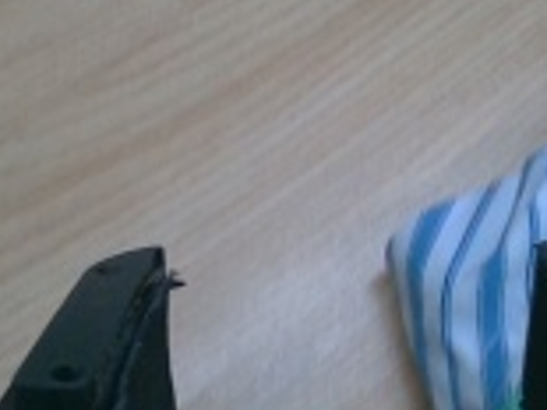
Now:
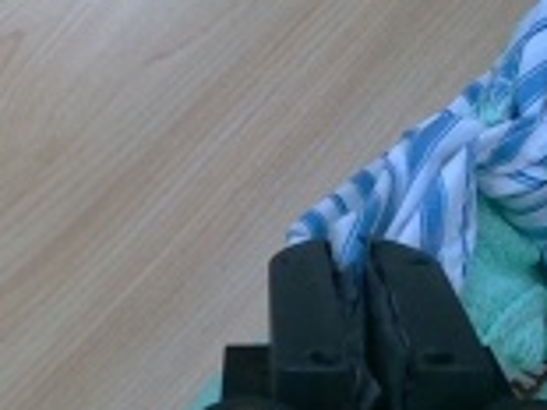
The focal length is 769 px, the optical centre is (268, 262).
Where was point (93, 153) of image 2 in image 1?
[254, 9]
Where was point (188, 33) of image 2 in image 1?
out of view
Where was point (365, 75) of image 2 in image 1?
out of view
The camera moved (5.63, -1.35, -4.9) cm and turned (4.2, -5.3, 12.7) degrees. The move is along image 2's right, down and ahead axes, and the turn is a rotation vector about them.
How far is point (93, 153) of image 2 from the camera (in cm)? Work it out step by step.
Match in image 1: (254, 9)
Lens distortion: small
Corrected for the turn = (254, 9) rotated by (-4.2, 5.3, -12.7) degrees = (276, 71)
Disparity in x = 276 - 93 = 183 px
Pixels from centre = 276 - 268 = 8 px
Depth = (focal length * move right - pixels from centre * move ahead) / disparity = (769 * 5.63 - 8 * (-4.9)) / 183 = (4329.47 - (-39.2)) / 183 = 4368.67 / 183 = 23.9 cm
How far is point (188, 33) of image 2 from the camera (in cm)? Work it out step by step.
Match in image 1: out of view, so can't triangulate
Depth: about 25.4 cm
